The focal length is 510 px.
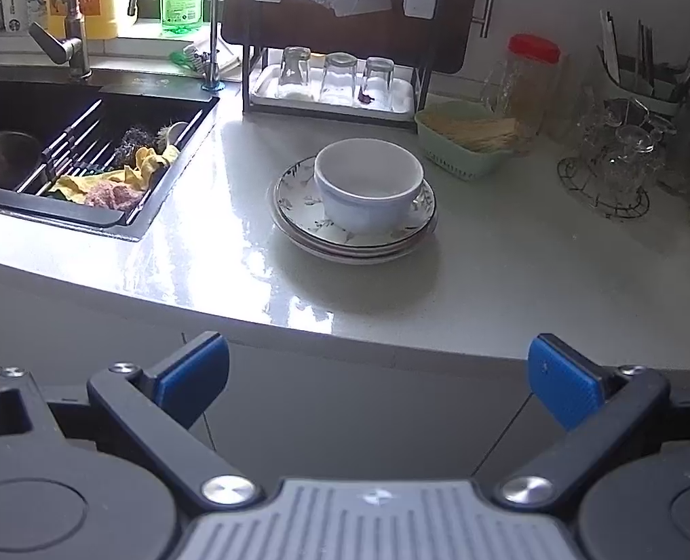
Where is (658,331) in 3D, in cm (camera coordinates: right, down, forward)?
(38.5, 7.4, 54.5)

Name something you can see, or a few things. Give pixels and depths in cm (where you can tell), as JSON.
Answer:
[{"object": "white bowl", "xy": [368, 190]}, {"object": "black sink", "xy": [35, 142]}, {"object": "green basket", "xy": [469, 139], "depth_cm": 70.3}, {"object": "glass stand", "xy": [612, 163]}, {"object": "dish rack", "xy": [340, 20], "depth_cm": 74.7}]

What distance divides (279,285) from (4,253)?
348mm

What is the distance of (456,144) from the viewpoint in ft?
2.21

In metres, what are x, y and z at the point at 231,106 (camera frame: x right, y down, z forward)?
(-0.199, -0.293, 0.822)

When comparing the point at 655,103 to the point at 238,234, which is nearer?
the point at 238,234

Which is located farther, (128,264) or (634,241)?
(634,241)

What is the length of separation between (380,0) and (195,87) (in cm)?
38.0

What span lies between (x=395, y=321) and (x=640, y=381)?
44.1 cm

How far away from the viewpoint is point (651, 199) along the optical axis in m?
0.76

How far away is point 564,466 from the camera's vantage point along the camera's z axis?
0.07 metres

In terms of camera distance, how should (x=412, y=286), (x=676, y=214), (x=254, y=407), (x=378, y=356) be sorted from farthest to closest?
(x=676, y=214)
(x=254, y=407)
(x=412, y=286)
(x=378, y=356)

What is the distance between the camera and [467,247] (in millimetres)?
623

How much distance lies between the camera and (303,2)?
0.73 metres

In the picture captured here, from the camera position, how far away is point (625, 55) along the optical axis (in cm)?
78.7

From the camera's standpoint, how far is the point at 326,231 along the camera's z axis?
57.6 centimetres

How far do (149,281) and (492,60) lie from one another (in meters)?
0.71

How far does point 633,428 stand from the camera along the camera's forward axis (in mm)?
74
